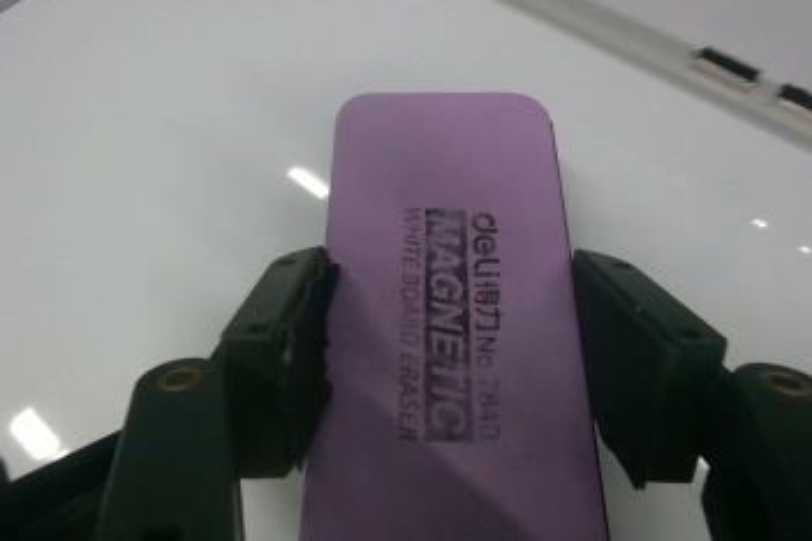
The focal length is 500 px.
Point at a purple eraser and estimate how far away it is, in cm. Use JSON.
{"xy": [454, 451], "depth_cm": 7.6}
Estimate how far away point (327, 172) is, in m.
0.144
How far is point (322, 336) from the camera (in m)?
0.081
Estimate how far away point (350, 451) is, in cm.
7.6
